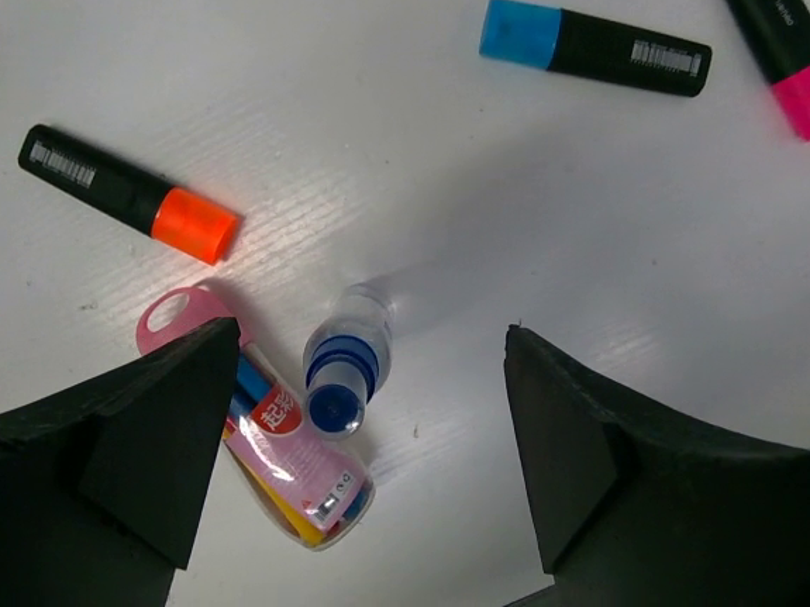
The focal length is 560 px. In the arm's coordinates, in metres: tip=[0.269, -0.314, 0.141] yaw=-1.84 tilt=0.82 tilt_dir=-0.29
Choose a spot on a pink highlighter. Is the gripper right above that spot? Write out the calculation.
Pink highlighter: pixel (792, 51)
Where the gripper would land: (373, 293)
Offset right in the image ≈ 0.187 m
Offset up in the image ≈ 0.112 m
Image right, in the arm's axes = (cos(yaw), sin(yaw)) = (cos(-1.84), sin(-1.84)) = (-0.266, -0.964)
Image up, in the arm's axes = (-sin(yaw), cos(yaw)) = (0.964, -0.266)
Move = offset right × image right + offset up × image up = 0.187 × (-0.266, -0.964) + 0.112 × (0.964, -0.266) = (0.058, -0.210) m
Goal = tip + move = (0.269, -0.314) + (0.058, -0.210) = (0.327, -0.524) m
Distance to move = √(0.058² + (-0.210)²) = 0.218 m
Lined up (within 0.02 m)? 0.218 ≥ 0.02, so no
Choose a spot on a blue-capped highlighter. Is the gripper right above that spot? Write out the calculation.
Blue-capped highlighter: pixel (554, 40)
Where the gripper would land: (373, 293)
Offset right in the image ≈ 0.079 m
Offset up in the image ≈ 0.115 m
Image right, in the arm's axes = (cos(yaw), sin(yaw)) = (cos(-1.84), sin(-1.84)) = (-0.266, -0.964)
Image up, in the arm's axes = (-sin(yaw), cos(yaw)) = (0.964, -0.266)
Move = offset right × image right + offset up × image up = 0.079 × (-0.266, -0.964) + 0.115 × (0.964, -0.266) = (0.090, -0.107) m
Goal = tip + move = (0.269, -0.314) + (0.090, -0.107) = (0.359, -0.421) m
Distance to move = √(0.090² + (-0.107)²) = 0.140 m
Lined up (within 0.02 m)? 0.140 ≥ 0.02, so no
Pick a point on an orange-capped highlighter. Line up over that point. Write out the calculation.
Orange-capped highlighter: pixel (141, 199)
Where the gripper would land: (373, 293)
Offset right in the image ≈ -0.107 m
Offset up in the image ≈ 0.043 m
Image right, in the arm's axes = (cos(yaw), sin(yaw)) = (cos(-1.84), sin(-1.84)) = (-0.266, -0.964)
Image up, in the arm's axes = (-sin(yaw), cos(yaw)) = (0.964, -0.266)
Move = offset right × image right + offset up × image up = -0.107 × (-0.266, -0.964) + 0.043 × (0.964, -0.266) = (0.070, 0.092) m
Goal = tip + move = (0.269, -0.314) + (0.070, 0.092) = (0.339, -0.222) m
Distance to move = √(0.070² + 0.092²) = 0.116 m
Lined up before moving (within 0.02 m)? 0.116 ≥ 0.02, so no
